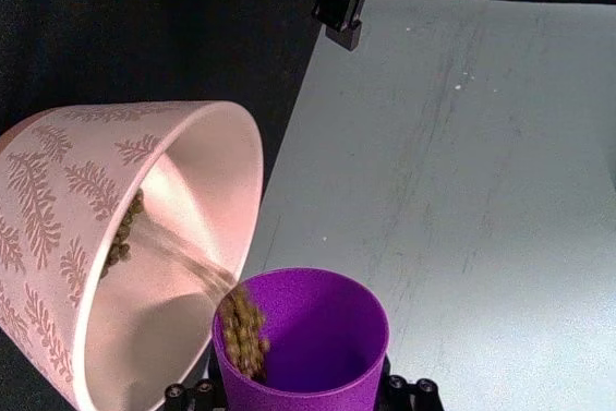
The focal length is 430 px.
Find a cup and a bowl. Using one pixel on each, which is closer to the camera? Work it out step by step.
Cup: at (302, 352), depth ≈ 16.3 cm
Bowl: at (50, 207), depth ≈ 12.9 cm
Depths: 12.9 < 16.3
Closer: bowl
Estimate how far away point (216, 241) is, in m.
0.240
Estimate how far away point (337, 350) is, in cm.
15.8
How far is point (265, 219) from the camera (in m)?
0.800
